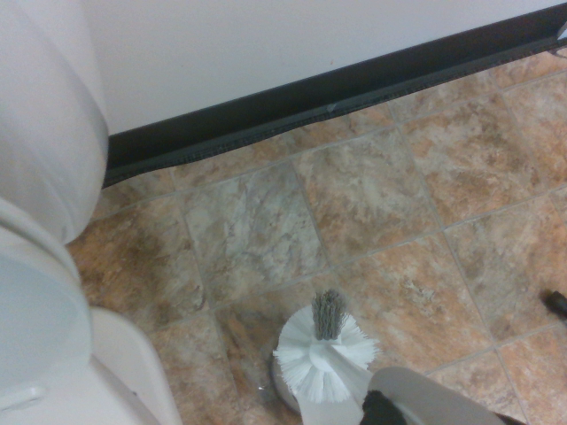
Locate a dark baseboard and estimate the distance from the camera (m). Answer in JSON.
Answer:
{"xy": [337, 88], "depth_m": 0.907}

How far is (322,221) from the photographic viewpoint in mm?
892

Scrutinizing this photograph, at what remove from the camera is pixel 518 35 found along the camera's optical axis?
0.97m

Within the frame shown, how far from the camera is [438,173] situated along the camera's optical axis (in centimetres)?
92.9

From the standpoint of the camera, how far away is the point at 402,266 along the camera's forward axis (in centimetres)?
87.7

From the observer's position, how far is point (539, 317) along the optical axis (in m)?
0.87

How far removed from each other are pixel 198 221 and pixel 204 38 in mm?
317

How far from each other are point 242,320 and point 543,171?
578 mm

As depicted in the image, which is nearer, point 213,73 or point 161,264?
point 213,73

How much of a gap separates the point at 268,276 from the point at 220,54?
353 millimetres

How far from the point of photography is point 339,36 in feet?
2.54

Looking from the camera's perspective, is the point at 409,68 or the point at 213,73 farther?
the point at 409,68

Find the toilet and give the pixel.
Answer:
(43, 141)

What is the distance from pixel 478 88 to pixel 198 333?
25.65 inches

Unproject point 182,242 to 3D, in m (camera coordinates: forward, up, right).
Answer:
(0.869, -0.057, -0.166)

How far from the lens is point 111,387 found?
45.1cm

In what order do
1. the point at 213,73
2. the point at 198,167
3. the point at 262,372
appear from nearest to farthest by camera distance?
the point at 213,73 < the point at 262,372 < the point at 198,167

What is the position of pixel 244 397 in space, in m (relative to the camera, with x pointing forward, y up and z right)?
(0.803, -0.283, -0.061)

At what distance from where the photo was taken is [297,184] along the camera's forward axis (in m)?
0.91
